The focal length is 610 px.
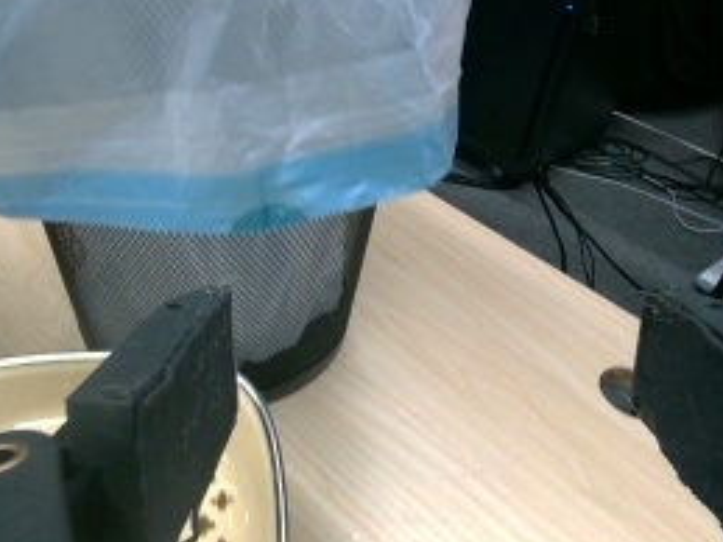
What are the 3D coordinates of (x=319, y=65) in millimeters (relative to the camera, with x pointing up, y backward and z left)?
(74, -220, 15)

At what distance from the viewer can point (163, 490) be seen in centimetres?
7.2

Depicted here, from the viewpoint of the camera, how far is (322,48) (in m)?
0.218

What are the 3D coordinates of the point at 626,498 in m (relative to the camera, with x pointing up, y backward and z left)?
(-0.142, -0.368, -0.165)

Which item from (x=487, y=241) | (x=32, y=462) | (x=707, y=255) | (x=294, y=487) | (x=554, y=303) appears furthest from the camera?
(x=707, y=255)

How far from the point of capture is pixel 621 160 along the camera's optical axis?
2204 millimetres

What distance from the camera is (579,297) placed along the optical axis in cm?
52.1

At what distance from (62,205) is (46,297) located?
22.3 cm

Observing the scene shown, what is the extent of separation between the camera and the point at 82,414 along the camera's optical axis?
0.218 feet

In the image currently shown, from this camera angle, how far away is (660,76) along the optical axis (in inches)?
84.64

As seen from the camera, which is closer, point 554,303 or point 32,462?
point 32,462

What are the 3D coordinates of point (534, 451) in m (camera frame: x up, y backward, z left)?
(-0.117, -0.389, -0.113)

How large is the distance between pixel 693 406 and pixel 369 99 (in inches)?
6.88

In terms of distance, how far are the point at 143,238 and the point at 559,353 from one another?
0.316 meters

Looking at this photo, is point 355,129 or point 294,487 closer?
point 355,129

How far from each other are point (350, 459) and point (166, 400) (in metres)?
0.313

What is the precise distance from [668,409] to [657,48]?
235.1cm

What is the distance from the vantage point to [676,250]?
5.813 ft

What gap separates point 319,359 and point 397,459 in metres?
0.083

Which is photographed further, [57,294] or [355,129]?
[57,294]

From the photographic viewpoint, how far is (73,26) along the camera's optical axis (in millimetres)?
210

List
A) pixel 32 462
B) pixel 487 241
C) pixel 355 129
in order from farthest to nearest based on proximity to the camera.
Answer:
pixel 487 241
pixel 355 129
pixel 32 462

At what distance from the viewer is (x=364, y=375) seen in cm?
42.2
